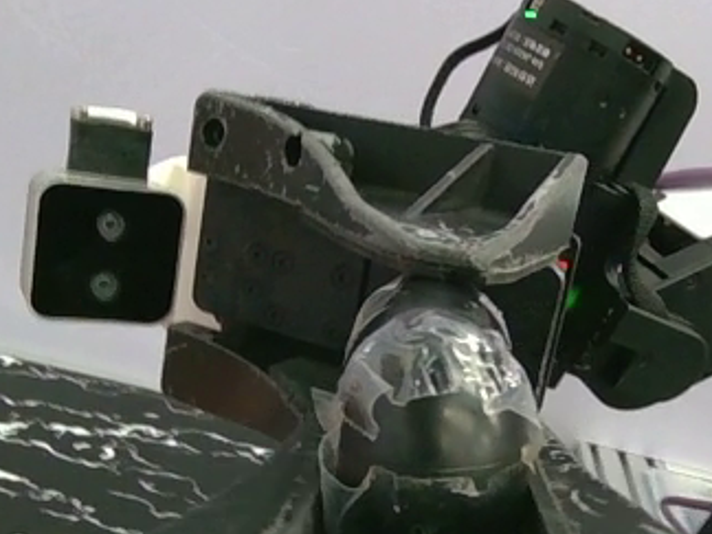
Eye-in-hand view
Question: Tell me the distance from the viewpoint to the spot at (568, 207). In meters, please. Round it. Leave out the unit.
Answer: 0.18

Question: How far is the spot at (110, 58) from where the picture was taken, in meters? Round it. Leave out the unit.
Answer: 0.74

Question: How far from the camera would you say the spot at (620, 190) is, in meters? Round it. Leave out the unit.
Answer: 0.29

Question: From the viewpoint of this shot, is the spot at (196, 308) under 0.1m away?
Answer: no

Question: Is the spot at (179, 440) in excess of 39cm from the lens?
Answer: yes

